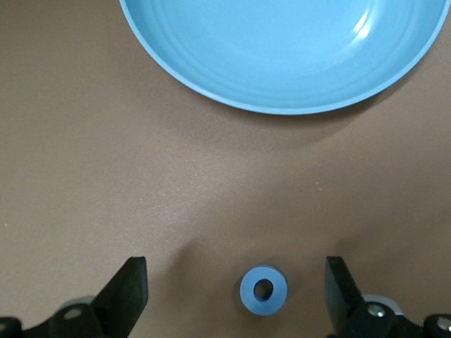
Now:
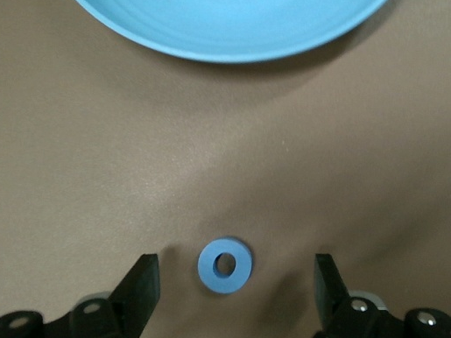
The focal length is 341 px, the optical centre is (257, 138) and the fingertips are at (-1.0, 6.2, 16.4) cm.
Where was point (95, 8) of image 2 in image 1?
[158, 54]
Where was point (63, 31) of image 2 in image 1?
[128, 73]
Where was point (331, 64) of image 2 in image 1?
[361, 115]
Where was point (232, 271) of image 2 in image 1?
[269, 295]
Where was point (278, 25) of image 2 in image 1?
[316, 81]
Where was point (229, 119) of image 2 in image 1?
[269, 159]
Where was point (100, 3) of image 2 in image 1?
[163, 52]
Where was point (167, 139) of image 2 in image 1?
[213, 173]
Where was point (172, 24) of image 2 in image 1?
[225, 75]
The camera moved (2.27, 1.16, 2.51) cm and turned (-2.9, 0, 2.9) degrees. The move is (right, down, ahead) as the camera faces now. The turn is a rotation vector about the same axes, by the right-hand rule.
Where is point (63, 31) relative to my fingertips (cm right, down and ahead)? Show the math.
Match in image 1: (128, 73)
Lens distortion: small
Corrected for the turn = (128, 73) rotated by (2.9, 0, -2.9) degrees = (123, 62)
Shift in x = 123 - 63 = 60 px
Pixels from centre = 123 - 257 = -134 px
Depth = (focal length × move right - pixels from centre × move ahead) / shift = (341 × 2.27 - (-134) × 2.51) / 60 = (774.07 - (-336.34)) / 60 = 1110.41 / 60 = 18.5 cm
Right of the camera ≈ -10.7 cm
Down from the camera ≈ -5.9 cm
Offset = (right, down, depth) - fingertips = (-10.7, -5.9, 18.5) - (-1.0, 6.2, 16.4) = (-9.7, -12.1, 2.1) cm
Between the fingers? no
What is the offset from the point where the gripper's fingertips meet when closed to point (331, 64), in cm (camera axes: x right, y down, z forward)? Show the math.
Match in image 1: (361, 115)
Lens distortion: small
Corrected for the turn = (361, 115) rotated by (2.9, 0, -2.9) degrees = (360, 92)
Shift in x = 360 - 331 = 29 px
Pixels from centre = 360 - 257 = 103 px
Depth = (focal length × move right - pixels from centre × move ahead) / shift = (341 × 2.27 - 103 × 2.51) / 29 = (774.07 - 258.53) / 29 = 515.54 / 29 = 17.8 cm
Right of the camera = (x - centre x) × depth / focal length = (331 - 257) × 17.8 / 341 = 3.9 cm
Down from the camera = (y - centre y) × depth / focal length = (64 - 138) × 17.8 / 341 = -3.9 cm
Offset = (right, down, depth) - fingertips = (3.9, -3.9, 17.8) - (-1.0, 6.2, 16.4) = (4.9, -10.1, 1.4) cm
Between the fingers? no
